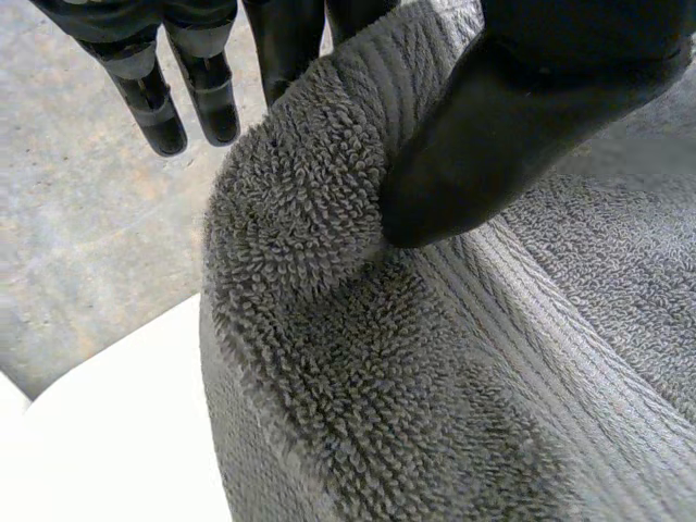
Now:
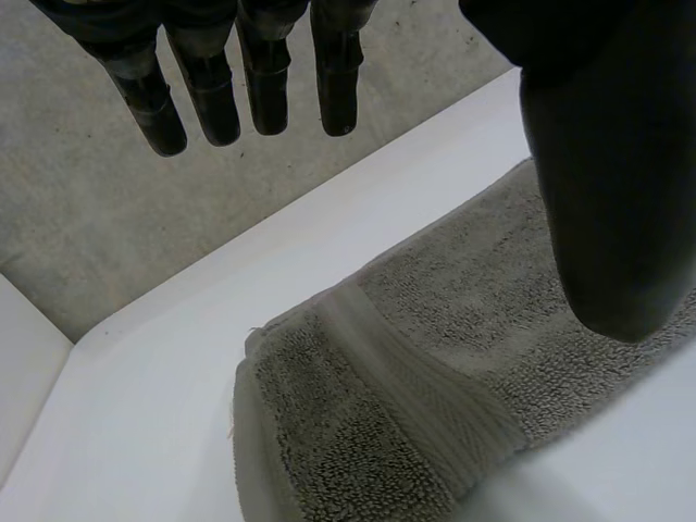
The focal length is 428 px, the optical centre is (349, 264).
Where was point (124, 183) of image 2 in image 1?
[103, 211]
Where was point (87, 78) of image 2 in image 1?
[67, 93]
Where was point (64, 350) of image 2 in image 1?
[20, 410]
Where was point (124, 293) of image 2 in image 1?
[97, 338]
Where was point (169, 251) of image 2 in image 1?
[152, 290]
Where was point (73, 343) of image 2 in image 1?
[31, 399]
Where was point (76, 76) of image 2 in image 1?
[54, 90]
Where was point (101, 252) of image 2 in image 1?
[72, 291]
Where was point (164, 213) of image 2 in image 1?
[148, 247]
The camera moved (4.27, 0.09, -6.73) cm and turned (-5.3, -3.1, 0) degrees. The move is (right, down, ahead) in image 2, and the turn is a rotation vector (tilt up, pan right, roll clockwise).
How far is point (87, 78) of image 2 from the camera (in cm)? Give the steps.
Match in image 1: (67, 93)
Lens distortion: small
Without the rotation = (67, 93) rotated by (5.3, 3.1, 0) degrees = (88, 52)
Disparity in y = 52 - 78 = -26 px
Pixels from centre = 52 - 264 = -212 px
Depth = (focal length * move down - pixels from centre * move ahead) / disparity = (428 * 0.09 - (-212) * (-6.73)) / (-26) = (38.52 - 1426.76) / (-26) = -1388.24 / (-26) = 53.4 cm
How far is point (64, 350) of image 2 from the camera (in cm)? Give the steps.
Match in image 1: (20, 410)
Lens distortion: small
Without the rotation = (20, 410) rotated by (5.3, 3.1, 0) degrees = (63, 362)
Disparity in y = 362 - 350 = 12 px
Pixels from centre = 362 - 264 = 98 px
Depth = (focal length * move down - pixels from centre * move ahead) / disparity = (428 * 0.09 - 98 * (-6.73)) / 12 = (38.52 - (-659.54)) / 12 = 698.06 / 12 = 58.2 cm
